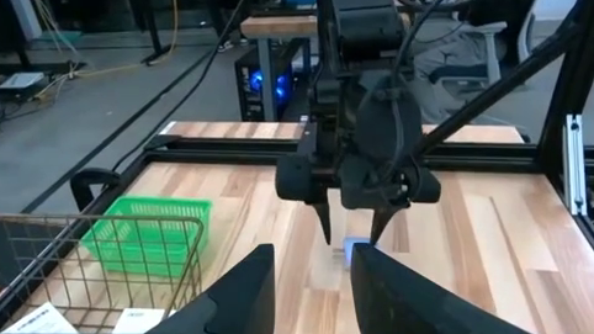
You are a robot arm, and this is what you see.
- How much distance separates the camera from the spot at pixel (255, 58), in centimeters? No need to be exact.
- About 279cm.
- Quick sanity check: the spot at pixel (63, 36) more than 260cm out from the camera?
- yes
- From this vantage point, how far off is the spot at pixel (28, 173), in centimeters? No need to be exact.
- The depth is 253cm.
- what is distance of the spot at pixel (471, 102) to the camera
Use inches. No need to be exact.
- Close to 26in.
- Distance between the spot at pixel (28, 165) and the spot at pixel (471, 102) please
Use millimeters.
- Around 2867mm.
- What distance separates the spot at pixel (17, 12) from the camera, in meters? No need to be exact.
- Looks like 4.32m.
